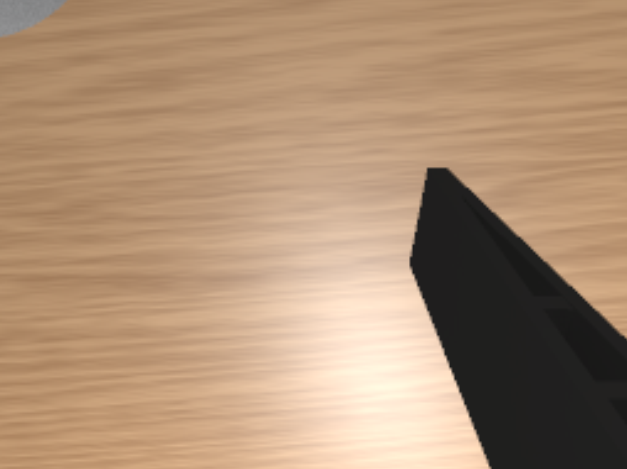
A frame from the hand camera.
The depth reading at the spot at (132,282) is 28.5 centimetres.
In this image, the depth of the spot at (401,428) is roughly 36.1 centimetres.
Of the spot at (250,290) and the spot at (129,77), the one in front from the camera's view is the spot at (129,77).
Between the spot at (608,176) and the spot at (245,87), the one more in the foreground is the spot at (245,87).
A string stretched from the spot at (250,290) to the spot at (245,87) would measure 9.7 centimetres.
